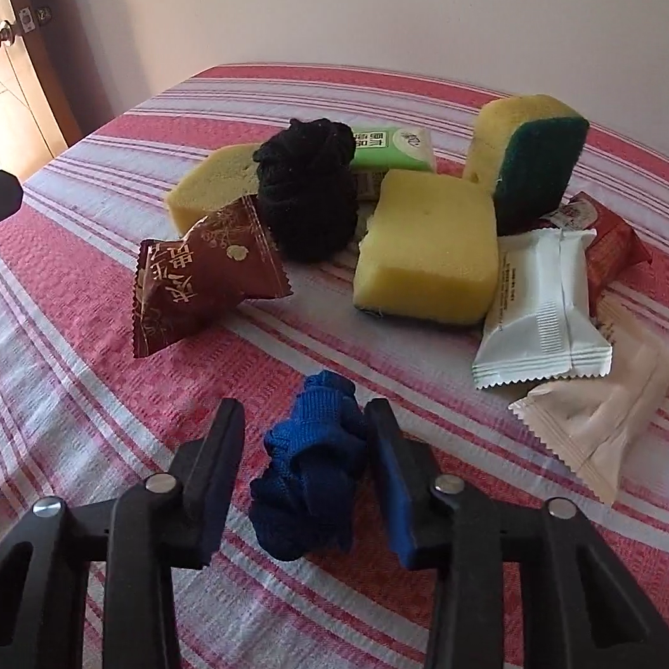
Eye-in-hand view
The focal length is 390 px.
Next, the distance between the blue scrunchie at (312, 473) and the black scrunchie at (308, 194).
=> around 10.1 centimetres
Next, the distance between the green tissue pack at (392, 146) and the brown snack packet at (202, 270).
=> around 11.2 centimetres
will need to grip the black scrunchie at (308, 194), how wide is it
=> around 4.1 centimetres
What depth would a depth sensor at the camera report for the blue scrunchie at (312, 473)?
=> around 8.8 centimetres
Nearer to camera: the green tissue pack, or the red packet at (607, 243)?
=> the red packet
